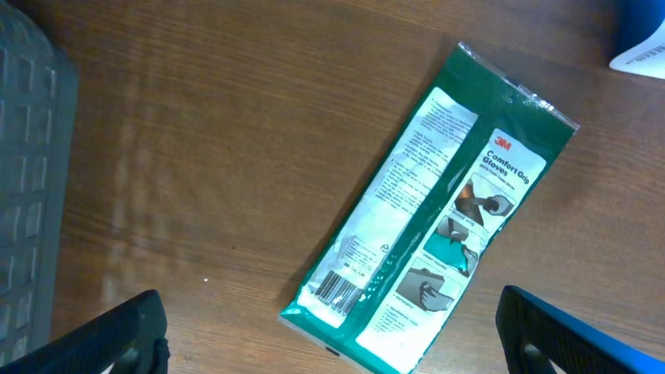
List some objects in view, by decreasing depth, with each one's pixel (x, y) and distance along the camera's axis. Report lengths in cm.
green glove packet: [477, 142]; 32.0 cm
gray plastic basket: [38, 84]; 25.9 cm

